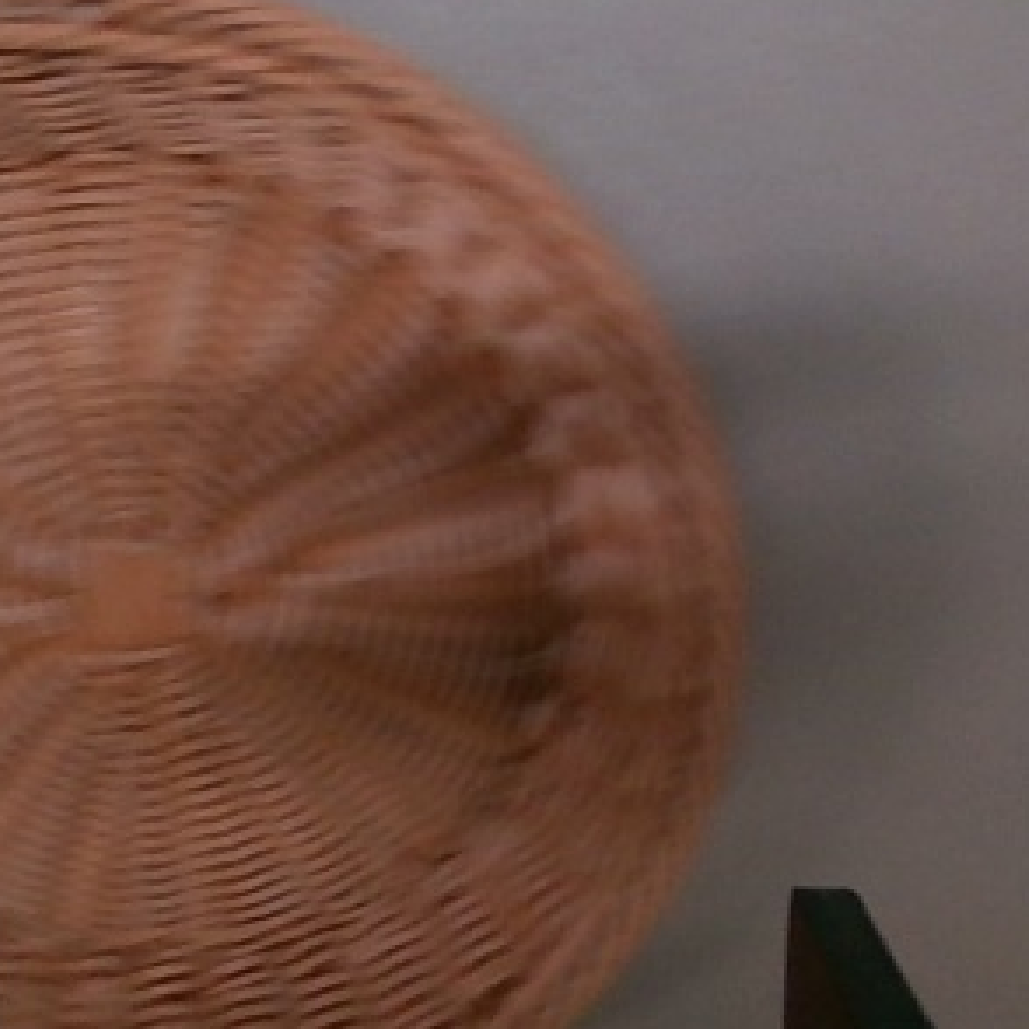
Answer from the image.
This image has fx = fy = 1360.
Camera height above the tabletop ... 34.8 cm.
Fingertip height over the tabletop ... 20.1 cm.
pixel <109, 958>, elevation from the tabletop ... 1.8 cm.
